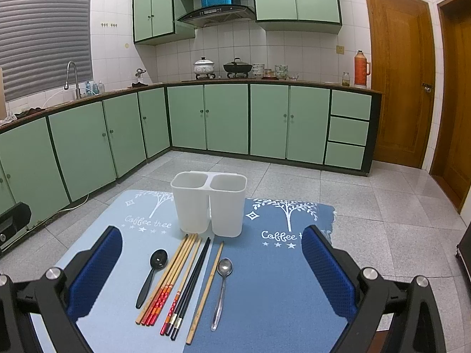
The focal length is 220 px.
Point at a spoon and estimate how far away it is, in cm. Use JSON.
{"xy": [159, 258], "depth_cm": 39.0}
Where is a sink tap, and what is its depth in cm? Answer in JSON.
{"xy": [78, 93], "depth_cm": 166.8}
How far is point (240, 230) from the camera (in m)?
0.461
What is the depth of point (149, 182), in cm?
180.7
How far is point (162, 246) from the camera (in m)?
0.438
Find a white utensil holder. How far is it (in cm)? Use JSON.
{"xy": [200, 192], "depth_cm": 41.8}
